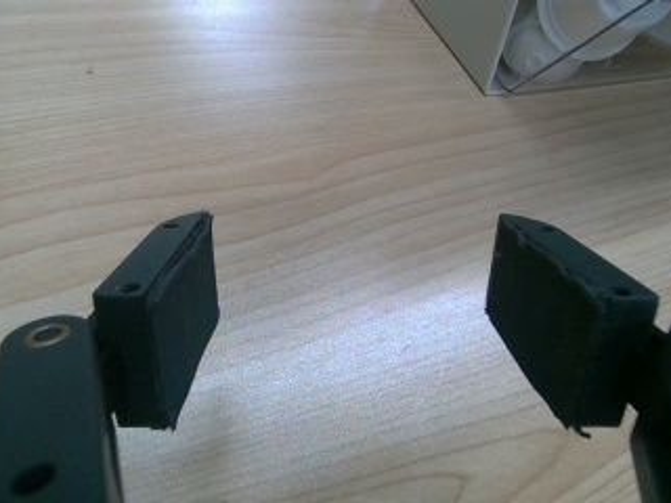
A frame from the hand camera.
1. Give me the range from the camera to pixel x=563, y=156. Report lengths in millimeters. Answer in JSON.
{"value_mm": 224}
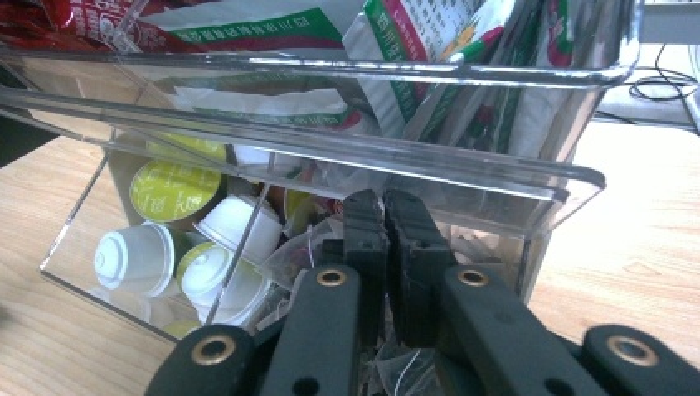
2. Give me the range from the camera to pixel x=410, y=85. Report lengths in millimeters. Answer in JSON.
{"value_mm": 111}
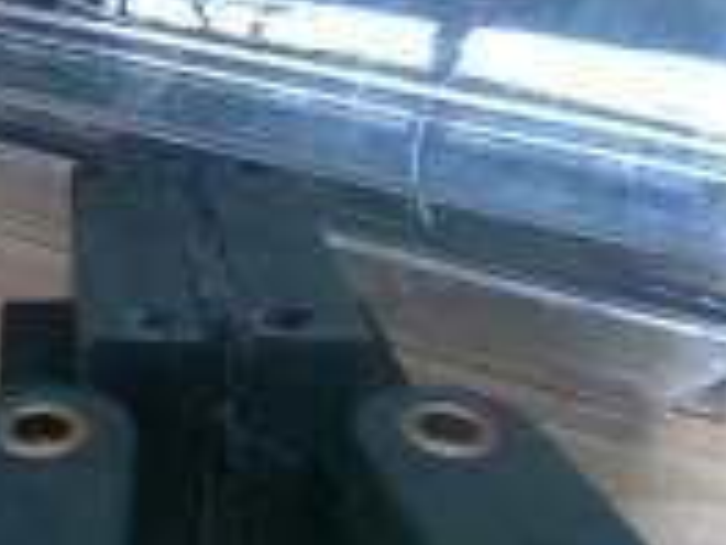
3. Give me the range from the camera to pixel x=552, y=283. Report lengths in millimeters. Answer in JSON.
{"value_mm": 113}
